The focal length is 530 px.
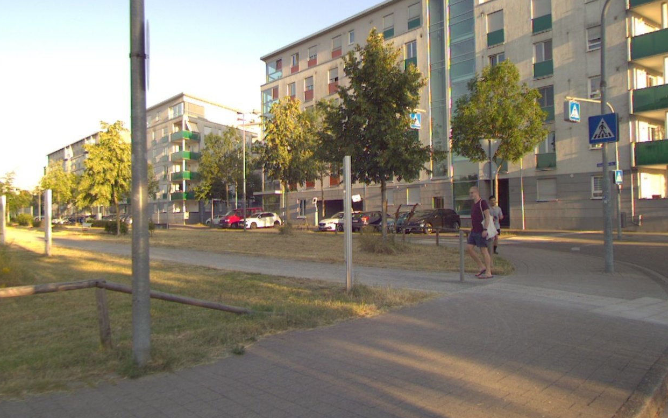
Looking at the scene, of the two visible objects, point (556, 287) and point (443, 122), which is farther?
point (443, 122)

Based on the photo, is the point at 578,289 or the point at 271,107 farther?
the point at 271,107

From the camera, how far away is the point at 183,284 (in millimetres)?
9777

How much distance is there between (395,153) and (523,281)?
6.33 metres

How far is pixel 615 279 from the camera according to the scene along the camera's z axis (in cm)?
1043

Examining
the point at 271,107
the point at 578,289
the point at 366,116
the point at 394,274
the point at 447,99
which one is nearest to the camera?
the point at 578,289

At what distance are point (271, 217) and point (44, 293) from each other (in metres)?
40.9

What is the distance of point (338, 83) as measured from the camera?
1690 cm

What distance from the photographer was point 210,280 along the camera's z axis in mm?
10281

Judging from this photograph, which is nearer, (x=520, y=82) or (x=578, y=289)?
(x=578, y=289)

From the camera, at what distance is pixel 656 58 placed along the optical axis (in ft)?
103

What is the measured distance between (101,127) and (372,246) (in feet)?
65.8

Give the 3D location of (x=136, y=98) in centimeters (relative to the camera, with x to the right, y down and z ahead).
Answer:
(-168, -90, 435)

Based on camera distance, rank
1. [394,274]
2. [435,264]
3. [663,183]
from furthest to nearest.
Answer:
[663,183] > [435,264] > [394,274]

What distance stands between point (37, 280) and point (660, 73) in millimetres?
35303

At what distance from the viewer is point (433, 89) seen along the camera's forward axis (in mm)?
41920

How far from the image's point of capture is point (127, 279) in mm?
10419

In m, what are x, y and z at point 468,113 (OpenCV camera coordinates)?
(7.21, -5.00, 29.80)

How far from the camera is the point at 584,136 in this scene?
33.3 metres

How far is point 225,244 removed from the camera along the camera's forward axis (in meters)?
21.0

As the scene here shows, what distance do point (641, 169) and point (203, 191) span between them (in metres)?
51.5

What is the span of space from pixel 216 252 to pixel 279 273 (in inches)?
262

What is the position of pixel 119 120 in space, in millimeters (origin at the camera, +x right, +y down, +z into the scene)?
(-12630, -4962, 30201)
